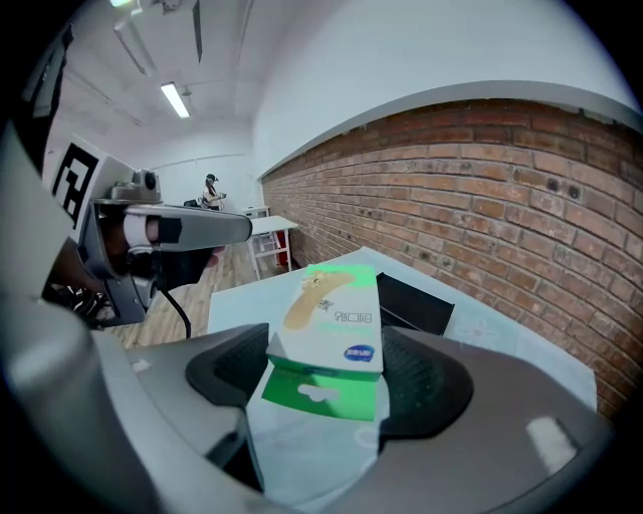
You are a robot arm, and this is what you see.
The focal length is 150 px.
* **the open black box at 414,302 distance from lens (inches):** 14.1
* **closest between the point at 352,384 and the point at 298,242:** point at 352,384
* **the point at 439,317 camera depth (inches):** 11.8
